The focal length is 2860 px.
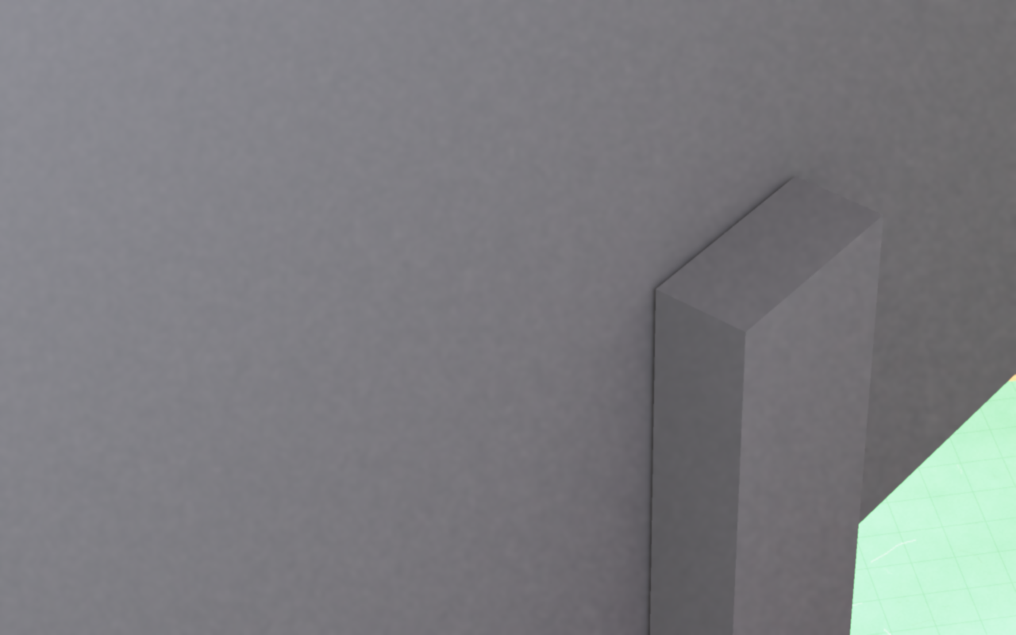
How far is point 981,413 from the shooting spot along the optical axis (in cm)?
103.8

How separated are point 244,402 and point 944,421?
0.329 m

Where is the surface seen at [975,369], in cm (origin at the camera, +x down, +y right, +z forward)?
(1.5, 13.5, 82.3)

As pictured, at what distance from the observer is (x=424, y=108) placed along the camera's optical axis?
549 millimetres

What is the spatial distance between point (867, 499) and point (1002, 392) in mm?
264

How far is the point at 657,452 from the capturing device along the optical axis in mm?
678

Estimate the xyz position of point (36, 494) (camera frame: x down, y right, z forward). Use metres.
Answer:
(0.031, -0.083, 0.501)

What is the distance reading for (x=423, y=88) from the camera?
546mm

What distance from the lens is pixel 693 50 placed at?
24.47 inches

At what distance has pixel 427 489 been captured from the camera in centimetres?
60.6

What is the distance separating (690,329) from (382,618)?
0.322 feet

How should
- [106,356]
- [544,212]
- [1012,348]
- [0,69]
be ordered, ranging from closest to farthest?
[0,69], [106,356], [544,212], [1012,348]

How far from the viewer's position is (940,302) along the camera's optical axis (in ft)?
2.571

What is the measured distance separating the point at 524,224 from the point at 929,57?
16.5cm

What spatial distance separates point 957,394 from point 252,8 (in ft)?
1.230

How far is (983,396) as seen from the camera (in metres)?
0.835

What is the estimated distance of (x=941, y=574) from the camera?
974 millimetres

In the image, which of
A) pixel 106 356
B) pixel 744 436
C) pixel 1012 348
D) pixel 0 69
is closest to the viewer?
pixel 0 69

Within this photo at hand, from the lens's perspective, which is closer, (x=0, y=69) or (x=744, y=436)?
(x=0, y=69)

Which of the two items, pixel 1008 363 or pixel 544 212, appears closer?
pixel 544 212

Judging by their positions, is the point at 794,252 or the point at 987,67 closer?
the point at 794,252

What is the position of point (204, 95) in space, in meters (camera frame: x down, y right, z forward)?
(-0.038, -0.052, 0.494)

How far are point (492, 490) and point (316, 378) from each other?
84 millimetres
